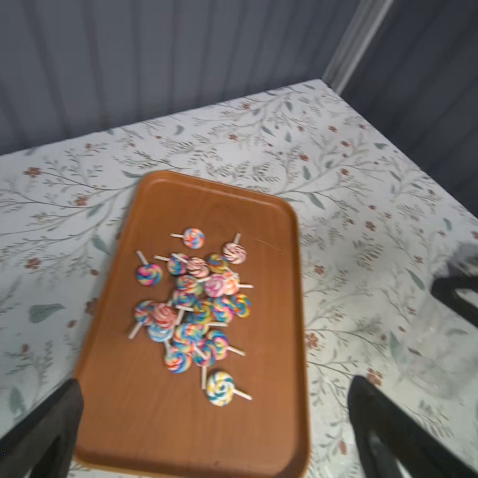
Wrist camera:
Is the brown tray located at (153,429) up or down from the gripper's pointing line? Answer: down
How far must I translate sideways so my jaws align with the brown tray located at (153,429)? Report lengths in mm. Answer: left 52 millimetres
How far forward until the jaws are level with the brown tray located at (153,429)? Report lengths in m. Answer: 0.077 metres
